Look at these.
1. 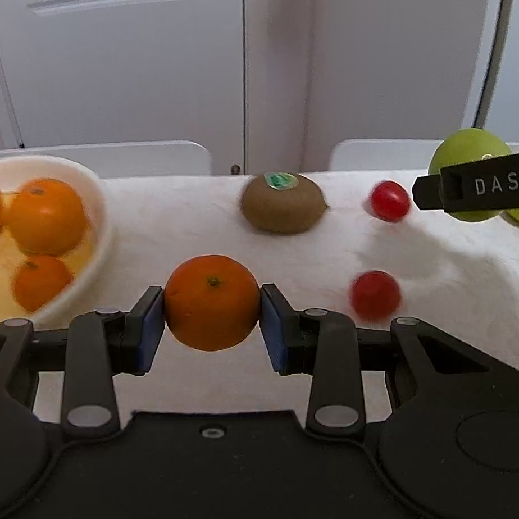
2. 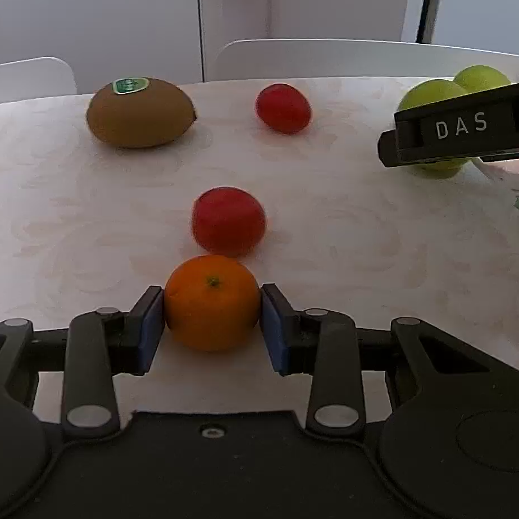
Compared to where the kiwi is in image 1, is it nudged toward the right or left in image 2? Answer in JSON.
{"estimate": "left"}
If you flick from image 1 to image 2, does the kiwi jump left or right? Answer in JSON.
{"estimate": "left"}
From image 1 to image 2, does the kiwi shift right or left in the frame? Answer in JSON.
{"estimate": "left"}
